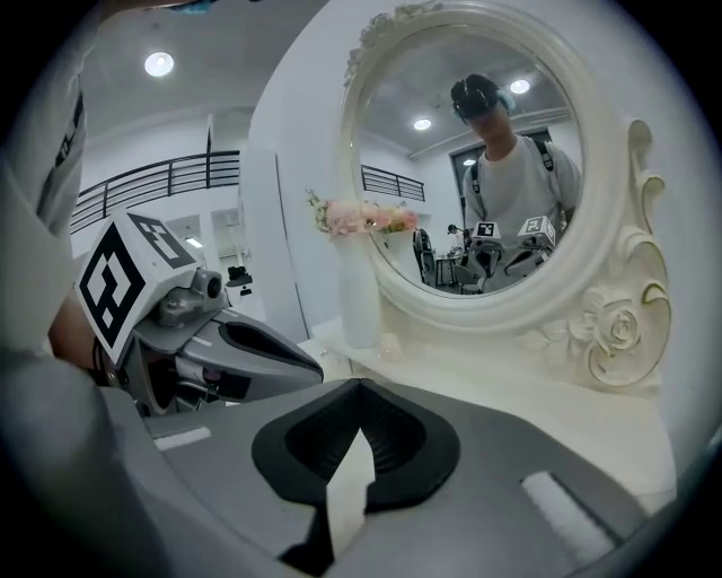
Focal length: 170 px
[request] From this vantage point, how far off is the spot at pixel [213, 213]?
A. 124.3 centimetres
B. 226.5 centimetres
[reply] B
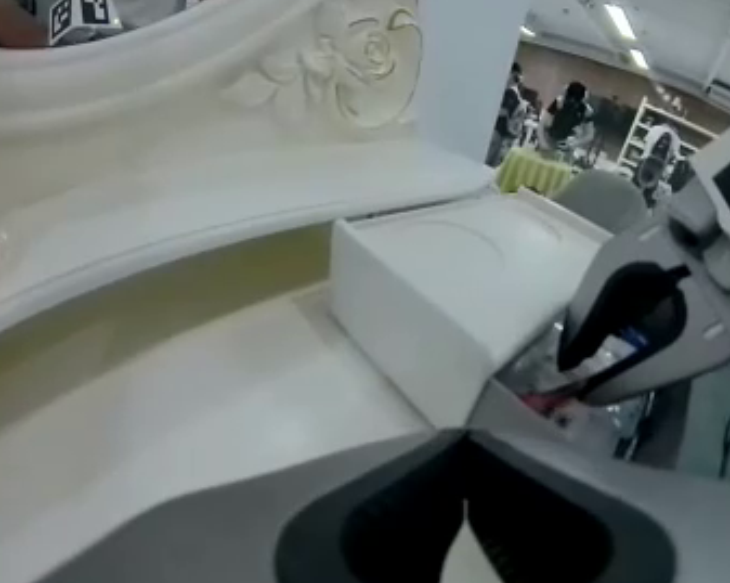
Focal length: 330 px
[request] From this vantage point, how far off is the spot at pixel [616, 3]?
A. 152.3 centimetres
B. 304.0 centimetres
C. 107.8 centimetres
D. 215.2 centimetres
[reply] D
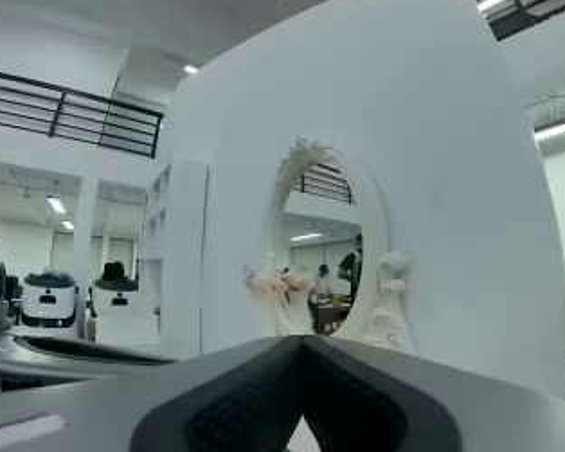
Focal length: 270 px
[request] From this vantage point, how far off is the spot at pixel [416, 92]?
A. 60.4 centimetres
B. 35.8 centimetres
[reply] A
